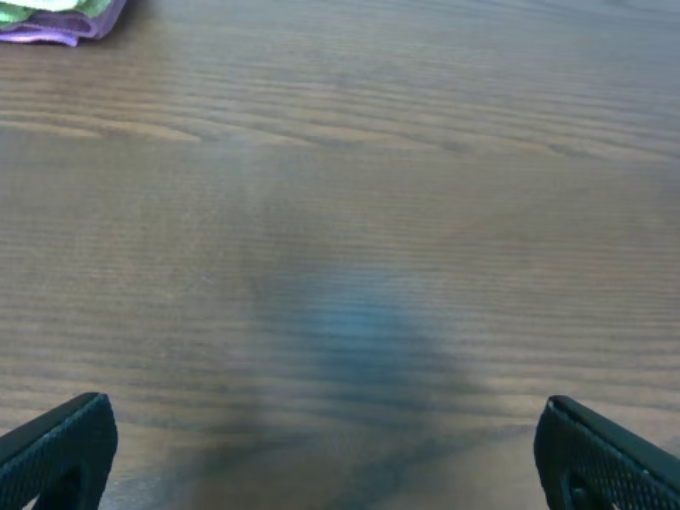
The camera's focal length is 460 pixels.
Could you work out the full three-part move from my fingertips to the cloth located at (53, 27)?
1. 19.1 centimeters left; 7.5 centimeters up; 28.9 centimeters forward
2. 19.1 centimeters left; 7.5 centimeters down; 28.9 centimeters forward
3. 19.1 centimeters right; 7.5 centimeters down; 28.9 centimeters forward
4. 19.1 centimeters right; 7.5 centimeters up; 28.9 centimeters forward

1. 19.1 centimeters left; 7.5 centimeters up; 28.9 centimeters forward

